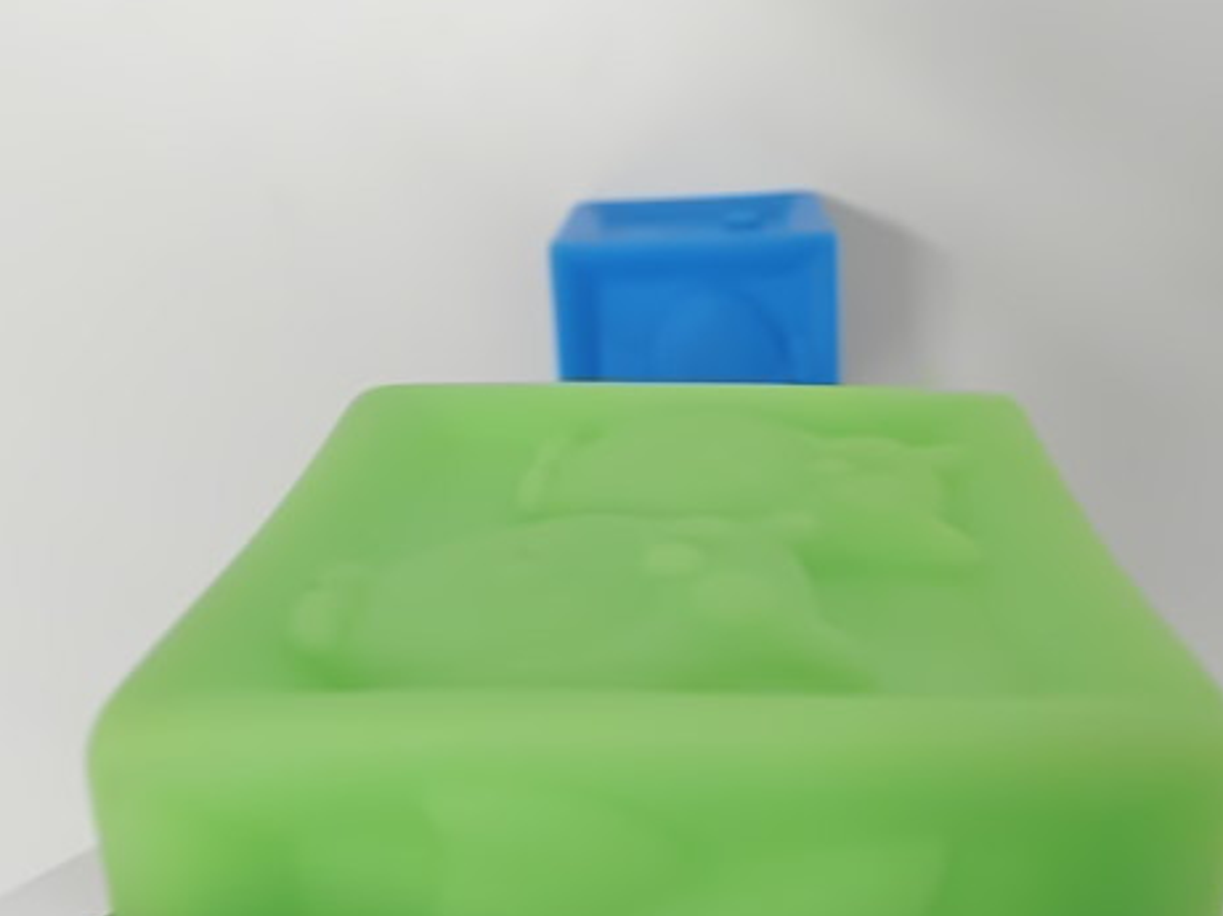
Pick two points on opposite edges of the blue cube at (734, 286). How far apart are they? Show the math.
True size ≈ 5.3 cm
Opposite edges: (553, 286), (836, 286)
Apparent size = 836 - 553 = 283 px
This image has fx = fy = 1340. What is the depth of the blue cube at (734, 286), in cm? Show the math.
Distance = focal length · true size / apparent size = 1340 · 5.3 / 283 = 25.1 cm
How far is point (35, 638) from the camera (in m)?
0.327
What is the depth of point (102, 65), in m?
0.290
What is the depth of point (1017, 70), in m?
0.291
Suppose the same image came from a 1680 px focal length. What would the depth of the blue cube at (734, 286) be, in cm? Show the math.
Distance = focal length · true size / apparent size = 1680 · 5.3 / 283 = 31.5 cm
